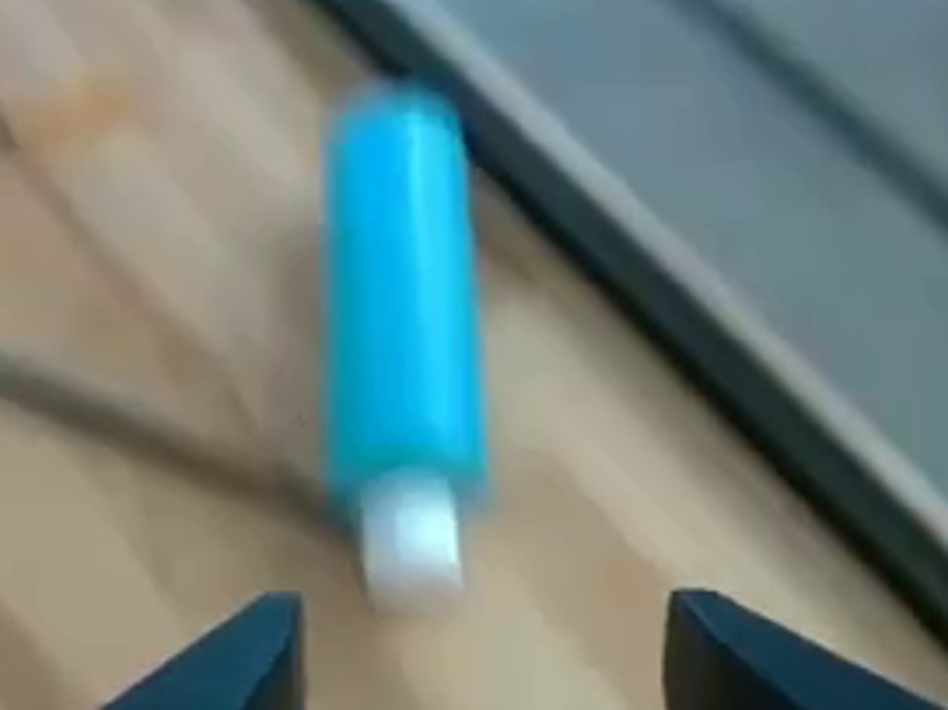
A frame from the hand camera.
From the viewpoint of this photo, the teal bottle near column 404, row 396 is 32.7 centimeters away.
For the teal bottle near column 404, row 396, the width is 4.4 centimeters.
